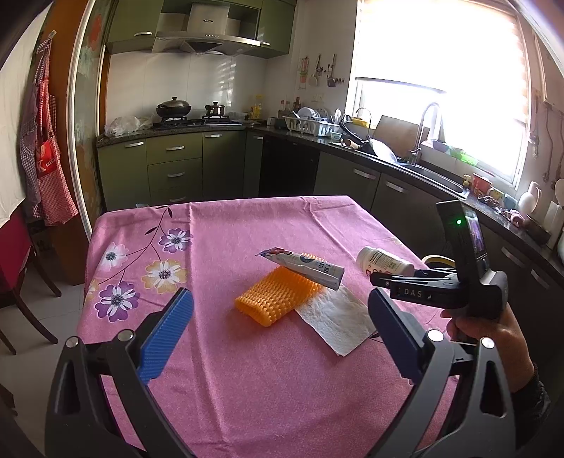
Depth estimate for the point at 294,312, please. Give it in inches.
10.3 inches.

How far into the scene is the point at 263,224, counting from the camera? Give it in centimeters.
43.7 centimeters.

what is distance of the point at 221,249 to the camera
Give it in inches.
13.9 inches.

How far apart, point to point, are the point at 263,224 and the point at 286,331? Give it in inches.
9.6 inches.

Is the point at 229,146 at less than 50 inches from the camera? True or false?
False.

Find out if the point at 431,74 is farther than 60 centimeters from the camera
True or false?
True.

